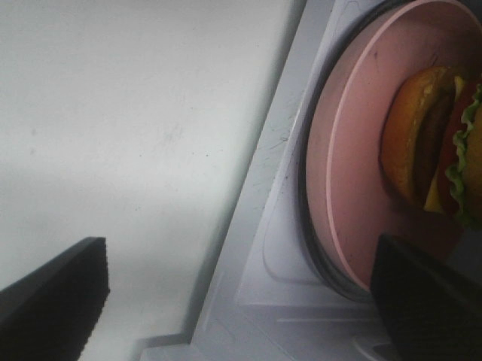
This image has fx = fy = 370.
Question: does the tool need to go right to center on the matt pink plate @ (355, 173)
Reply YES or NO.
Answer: YES

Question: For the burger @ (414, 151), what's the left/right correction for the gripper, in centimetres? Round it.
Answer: 11 centimetres to the right

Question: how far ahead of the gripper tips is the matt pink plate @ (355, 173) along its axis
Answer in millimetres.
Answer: ~141 millimetres

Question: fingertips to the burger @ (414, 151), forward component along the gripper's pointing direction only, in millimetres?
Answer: ~127 millimetres

